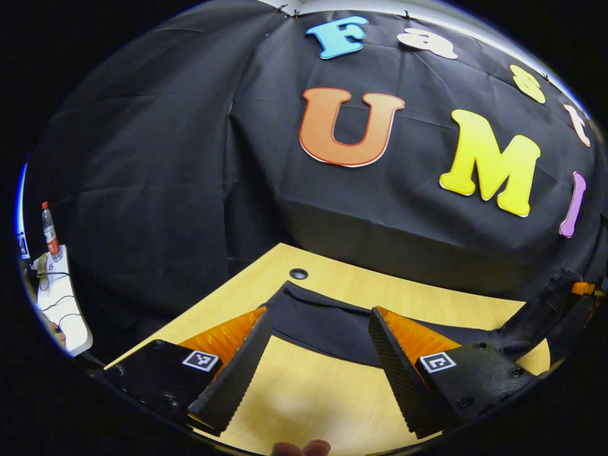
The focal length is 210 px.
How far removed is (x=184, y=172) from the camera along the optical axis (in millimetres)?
598

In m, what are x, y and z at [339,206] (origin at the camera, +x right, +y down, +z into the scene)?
(0.108, -0.076, 0.608)

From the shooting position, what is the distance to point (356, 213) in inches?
23.29

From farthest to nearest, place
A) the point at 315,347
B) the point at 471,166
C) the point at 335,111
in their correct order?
the point at 335,111 > the point at 471,166 > the point at 315,347

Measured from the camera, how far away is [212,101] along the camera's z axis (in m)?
0.55

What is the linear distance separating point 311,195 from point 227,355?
0.59 meters

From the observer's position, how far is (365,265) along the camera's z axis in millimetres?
650

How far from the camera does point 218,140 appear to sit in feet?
2.08

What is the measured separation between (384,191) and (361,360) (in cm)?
49.4

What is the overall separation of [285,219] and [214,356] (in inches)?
25.44

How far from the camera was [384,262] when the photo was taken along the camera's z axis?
2.027 feet

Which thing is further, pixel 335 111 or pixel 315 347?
pixel 335 111

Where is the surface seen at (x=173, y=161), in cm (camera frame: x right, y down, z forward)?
(-45.3, -25.4, 55.4)

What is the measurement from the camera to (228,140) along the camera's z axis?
65.5cm

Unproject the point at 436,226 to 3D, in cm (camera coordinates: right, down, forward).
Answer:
(38.6, -0.7, 50.5)

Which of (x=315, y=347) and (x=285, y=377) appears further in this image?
(x=315, y=347)

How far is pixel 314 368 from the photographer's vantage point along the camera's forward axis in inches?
10.66

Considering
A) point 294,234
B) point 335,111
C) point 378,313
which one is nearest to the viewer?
point 378,313

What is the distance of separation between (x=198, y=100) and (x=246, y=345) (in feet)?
2.63

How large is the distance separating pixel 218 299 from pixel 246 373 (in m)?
0.38

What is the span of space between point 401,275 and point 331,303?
0.32 meters

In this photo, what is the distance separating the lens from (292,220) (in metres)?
0.69

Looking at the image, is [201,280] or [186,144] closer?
[186,144]
